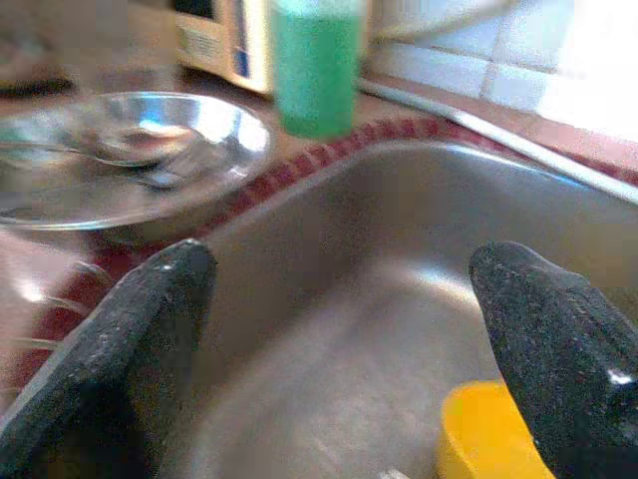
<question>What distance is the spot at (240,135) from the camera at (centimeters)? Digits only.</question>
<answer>25.1</answer>
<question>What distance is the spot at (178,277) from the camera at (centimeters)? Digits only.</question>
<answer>7.6</answer>
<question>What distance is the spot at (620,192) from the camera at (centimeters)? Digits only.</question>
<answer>25.7</answer>
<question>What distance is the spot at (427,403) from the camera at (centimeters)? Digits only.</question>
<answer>29.6</answer>
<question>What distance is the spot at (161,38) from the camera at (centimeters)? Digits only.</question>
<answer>34.2</answer>
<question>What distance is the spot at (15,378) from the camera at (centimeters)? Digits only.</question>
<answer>13.5</answer>
